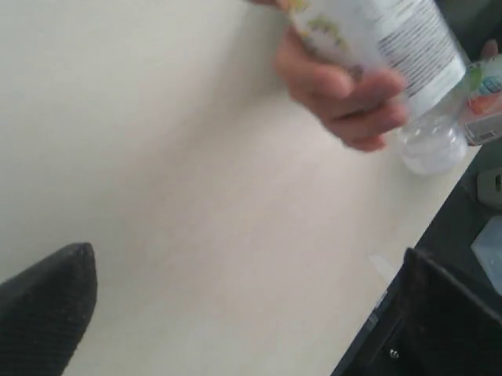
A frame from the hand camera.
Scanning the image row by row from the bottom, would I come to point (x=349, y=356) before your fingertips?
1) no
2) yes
2) yes
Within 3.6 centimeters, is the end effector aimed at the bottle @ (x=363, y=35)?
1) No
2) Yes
1) No
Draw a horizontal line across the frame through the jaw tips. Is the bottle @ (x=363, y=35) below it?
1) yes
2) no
2) no
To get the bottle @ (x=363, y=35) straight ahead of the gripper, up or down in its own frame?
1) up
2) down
1) up
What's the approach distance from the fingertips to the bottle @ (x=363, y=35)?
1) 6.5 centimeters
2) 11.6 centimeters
2) 11.6 centimeters
